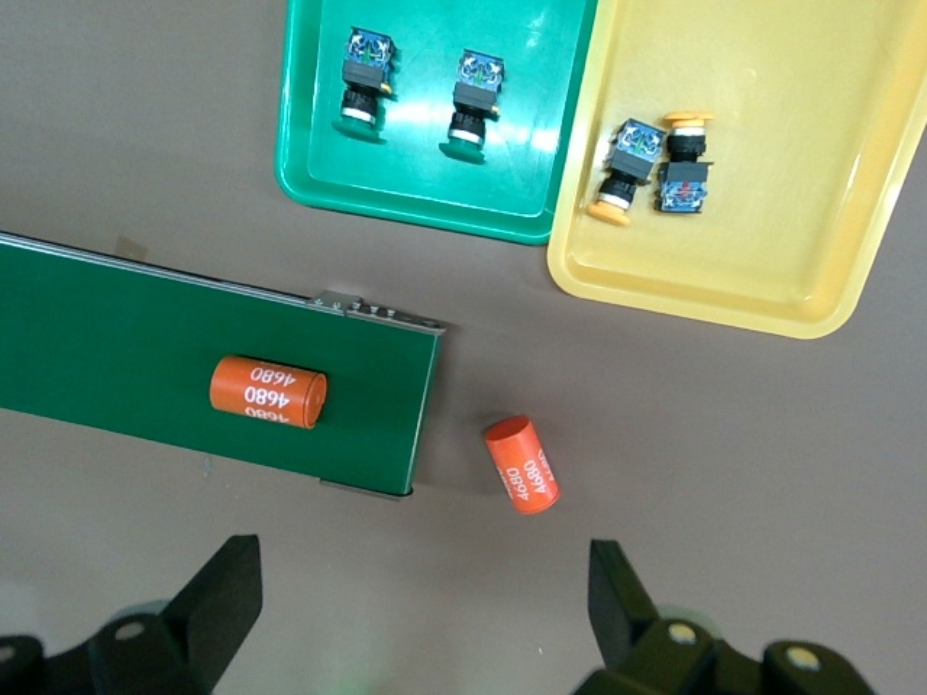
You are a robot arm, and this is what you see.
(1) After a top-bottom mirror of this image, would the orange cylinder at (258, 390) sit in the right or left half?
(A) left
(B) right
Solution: (A) left
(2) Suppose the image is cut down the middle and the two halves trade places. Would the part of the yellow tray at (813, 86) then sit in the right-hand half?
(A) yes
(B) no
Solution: (B) no
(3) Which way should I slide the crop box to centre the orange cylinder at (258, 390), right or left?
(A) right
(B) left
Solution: (B) left
